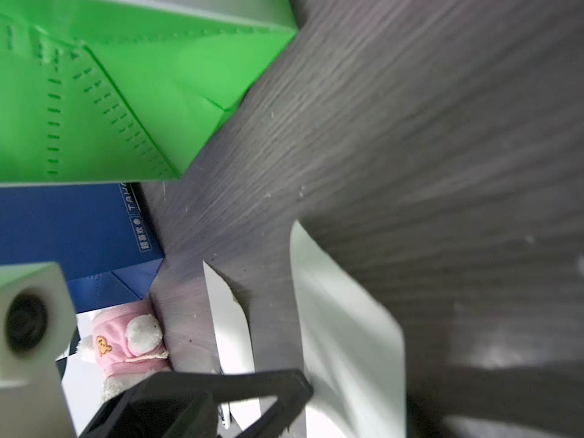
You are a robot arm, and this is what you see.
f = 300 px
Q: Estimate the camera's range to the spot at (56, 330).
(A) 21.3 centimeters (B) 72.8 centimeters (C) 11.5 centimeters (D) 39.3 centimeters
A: (C)
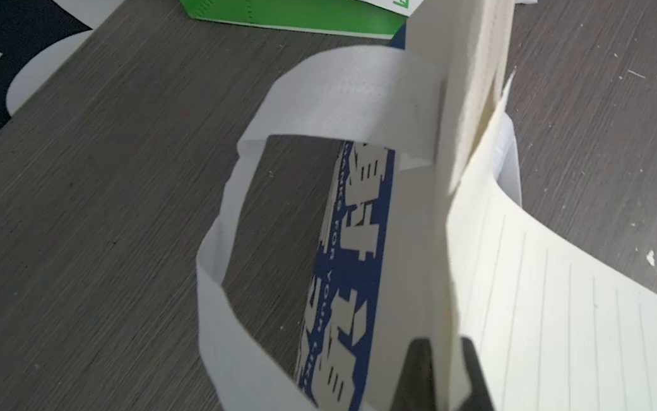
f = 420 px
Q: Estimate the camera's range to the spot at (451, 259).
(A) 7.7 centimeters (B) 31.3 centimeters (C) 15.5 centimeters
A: (A)
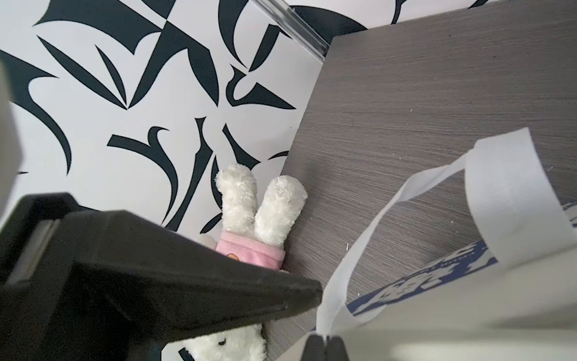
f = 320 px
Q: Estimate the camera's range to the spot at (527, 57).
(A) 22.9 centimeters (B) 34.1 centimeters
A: (B)
